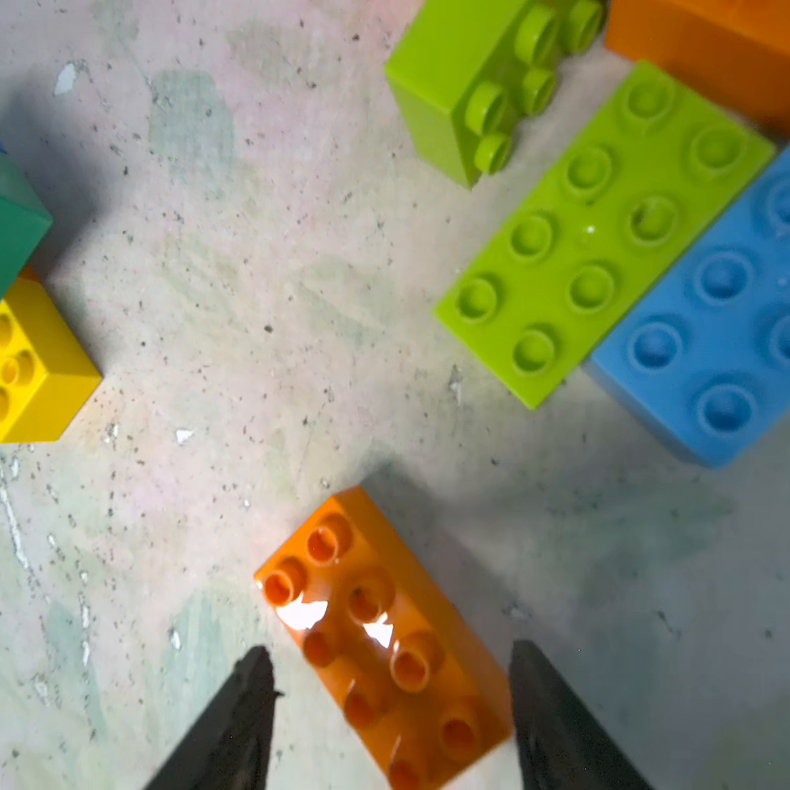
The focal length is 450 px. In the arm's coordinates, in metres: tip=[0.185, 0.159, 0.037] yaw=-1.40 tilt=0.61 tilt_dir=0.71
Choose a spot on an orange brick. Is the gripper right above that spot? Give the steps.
Orange brick: pixel (411, 676)
Spot straight below the gripper: (399, 639)
Gap right in the image ≈ 0.003 m
Gap up in the image ≈ -0.007 m
Image right, in the arm's axes = (cos(yaw), sin(yaw)) = (cos(-1.40), sin(-1.40)) = (0.170, -0.985)
Image up, in the arm's axes = (-sin(yaw), cos(yaw)) = (0.985, 0.170)
Move = gap right × image right + gap up × image up = 0.003 × (0.170, -0.985) + (-0.007) × (0.985, 0.170) = (-0.006, -0.004) m
Goal = tip + move = (0.185, 0.159) + (-0.006, -0.004) = (0.179, 0.155) m
Length of the move = √((-0.006)² + (-0.004)²) = 0.007 m
Lined up (within 0.02 m)? 0.007 < 0.02, so yes
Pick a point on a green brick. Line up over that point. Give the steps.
Green brick: pixel (661, 160)
Spot straight below the gripper: (399, 639)
Gap right in the image ≈ 0.054 m
Gap up in the image ≈ 0.097 m
Image right, in the arm's axes = (cos(yaw), sin(yaw)) = (cos(-1.40), sin(-1.40)) = (0.170, -0.985)
Image up, in the arm's axes = (-sin(yaw), cos(yaw)) = (0.985, 0.170)
Move = gap right × image right + gap up × image up = 0.054 × (0.170, -0.985) + 0.097 × (0.985, 0.170) = (0.105, -0.037) m
Goal = tip + move = (0.185, 0.159) + (0.105, -0.037) = (0.290, 0.122) m
Length of the move = √(0.105² + (-0.037)²) = 0.111 m
Lined up already (within 0.02 m)? 0.111 ≥ 0.02, so no
